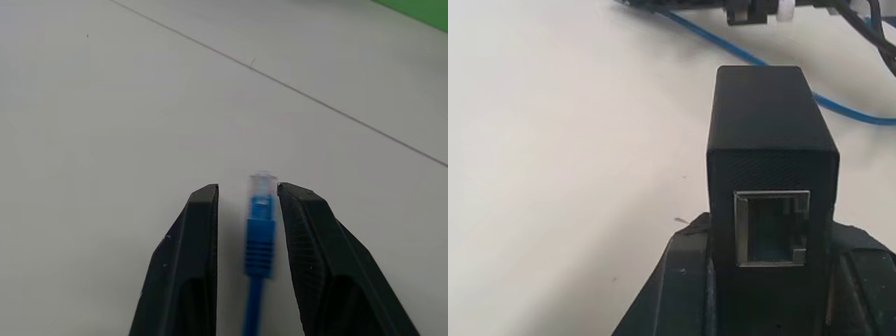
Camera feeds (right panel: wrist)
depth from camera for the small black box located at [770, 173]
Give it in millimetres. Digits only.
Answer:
71
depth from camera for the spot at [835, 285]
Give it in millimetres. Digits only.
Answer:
75
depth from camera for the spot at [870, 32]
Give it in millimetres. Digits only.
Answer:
294
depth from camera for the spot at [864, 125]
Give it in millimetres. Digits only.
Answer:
353
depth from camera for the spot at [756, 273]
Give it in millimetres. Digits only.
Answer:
76
